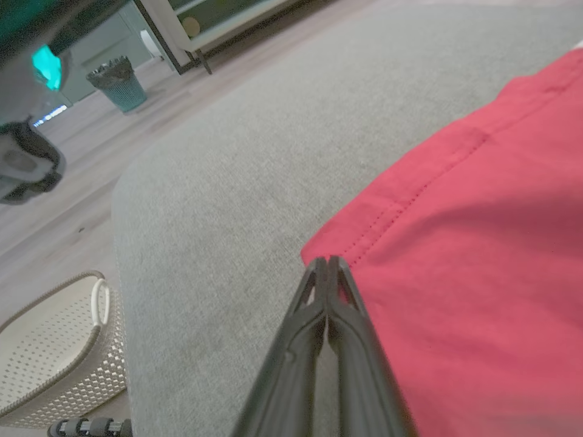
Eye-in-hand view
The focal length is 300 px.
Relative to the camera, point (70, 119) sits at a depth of 234.2 centimetres.
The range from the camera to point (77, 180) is 143.9 centimetres.
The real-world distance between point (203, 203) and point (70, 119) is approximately 268.5 centimetres.
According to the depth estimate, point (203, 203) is 24.2 centimetres from the camera.
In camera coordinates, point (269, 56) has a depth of 170.2 centimetres.
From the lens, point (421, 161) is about 11.9 centimetres away.
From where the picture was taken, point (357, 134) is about 20.7 centimetres away.
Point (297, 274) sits 15.2 centimetres from the camera.
